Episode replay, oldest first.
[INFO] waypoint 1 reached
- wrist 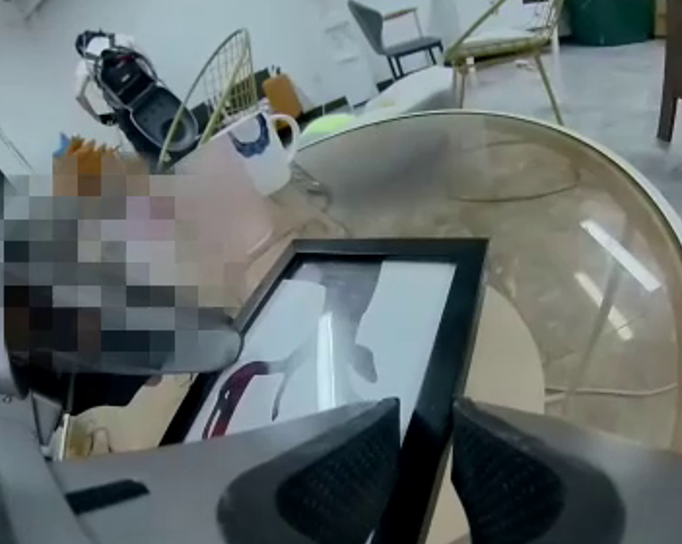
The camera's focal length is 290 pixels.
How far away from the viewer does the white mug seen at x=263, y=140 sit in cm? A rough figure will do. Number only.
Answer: 33
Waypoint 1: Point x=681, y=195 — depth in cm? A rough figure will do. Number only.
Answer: 48
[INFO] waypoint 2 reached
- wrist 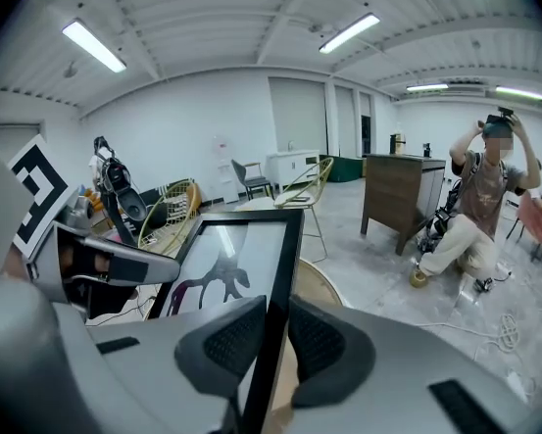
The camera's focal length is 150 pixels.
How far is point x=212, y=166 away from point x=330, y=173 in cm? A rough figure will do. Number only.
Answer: 266
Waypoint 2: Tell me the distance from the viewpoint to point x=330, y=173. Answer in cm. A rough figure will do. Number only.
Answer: 335
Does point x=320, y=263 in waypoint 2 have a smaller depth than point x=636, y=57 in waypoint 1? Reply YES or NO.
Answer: YES
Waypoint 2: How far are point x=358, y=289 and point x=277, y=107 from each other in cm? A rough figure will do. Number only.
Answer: 363
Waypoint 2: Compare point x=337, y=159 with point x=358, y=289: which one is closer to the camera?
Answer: point x=358, y=289
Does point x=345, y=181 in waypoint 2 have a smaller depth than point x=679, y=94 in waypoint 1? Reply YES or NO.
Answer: NO
